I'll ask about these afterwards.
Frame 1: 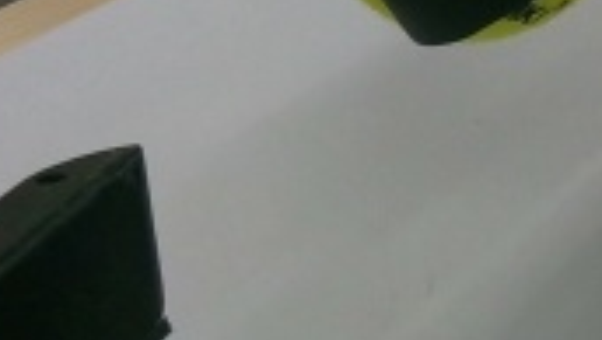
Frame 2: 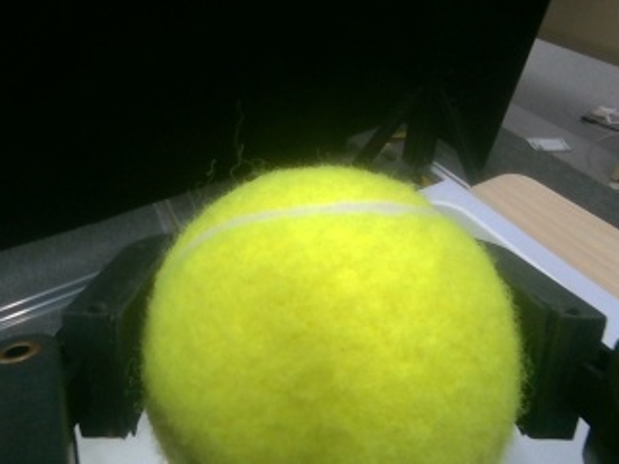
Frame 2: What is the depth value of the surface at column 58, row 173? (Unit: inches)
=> I'd estimate 37.5 inches.
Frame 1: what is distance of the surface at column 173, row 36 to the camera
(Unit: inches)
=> 15.7 inches or so.
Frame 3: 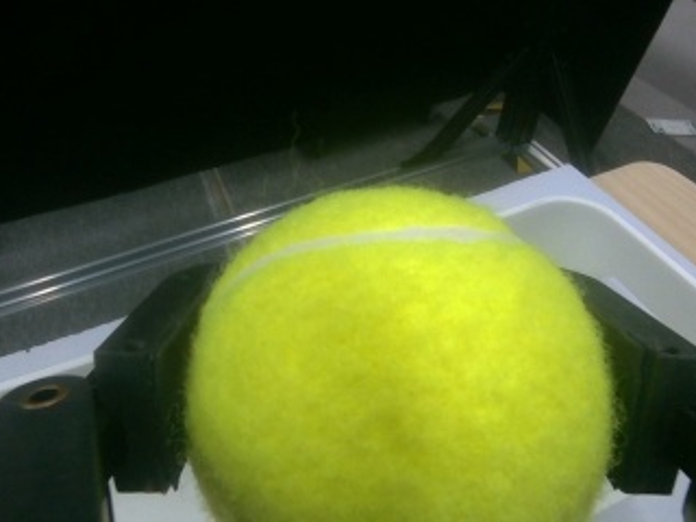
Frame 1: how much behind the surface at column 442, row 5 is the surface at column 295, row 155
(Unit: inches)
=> 7.4 inches.
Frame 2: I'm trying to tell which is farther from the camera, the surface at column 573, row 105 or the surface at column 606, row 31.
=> The surface at column 573, row 105 is further away.
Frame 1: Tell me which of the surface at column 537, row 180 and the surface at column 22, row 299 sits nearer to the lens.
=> The surface at column 22, row 299 is the nearer one.
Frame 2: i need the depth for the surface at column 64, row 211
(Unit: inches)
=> It's about 40.7 inches away.
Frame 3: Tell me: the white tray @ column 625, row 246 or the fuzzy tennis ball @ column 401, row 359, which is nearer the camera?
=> The fuzzy tennis ball.
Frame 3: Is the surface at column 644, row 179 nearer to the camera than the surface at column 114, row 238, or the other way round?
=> The surface at column 644, row 179 is nearer the lens.
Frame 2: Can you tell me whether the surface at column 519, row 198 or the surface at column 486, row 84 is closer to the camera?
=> Closer: the surface at column 519, row 198
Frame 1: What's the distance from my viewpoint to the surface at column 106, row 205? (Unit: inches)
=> The depth is 3.0 inches.
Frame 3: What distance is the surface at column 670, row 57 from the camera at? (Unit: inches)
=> Somewhere near 72.7 inches.
